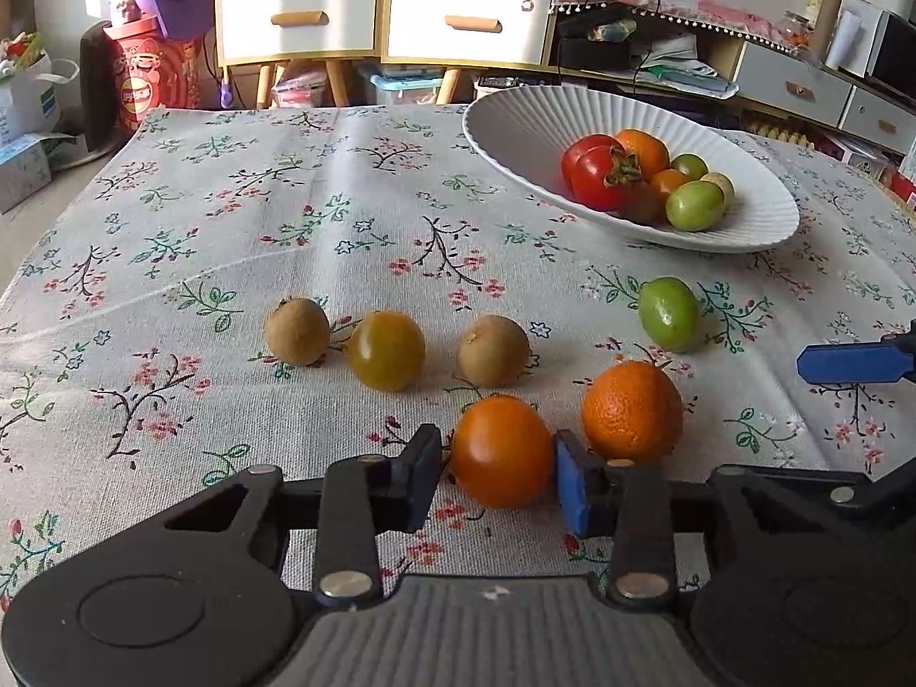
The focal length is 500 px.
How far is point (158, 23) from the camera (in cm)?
81.0
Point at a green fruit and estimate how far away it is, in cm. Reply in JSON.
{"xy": [669, 313], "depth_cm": 20.2}
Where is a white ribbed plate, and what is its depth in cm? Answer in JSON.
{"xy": [523, 127], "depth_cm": 30.2}
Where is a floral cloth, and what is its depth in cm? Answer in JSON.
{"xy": [126, 380], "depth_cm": 15.8}
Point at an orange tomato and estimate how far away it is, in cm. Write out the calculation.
Location: (501, 444)
Endpoints: (502, 394), (502, 508)
Span in the image = 508 - 394 = 114 px
Actual span: about 3.4 cm
Depth = focal length * actual span / span in the image = 500 * 3.4 / 114 = 14.9 cm
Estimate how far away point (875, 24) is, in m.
0.970
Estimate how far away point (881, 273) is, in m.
0.289
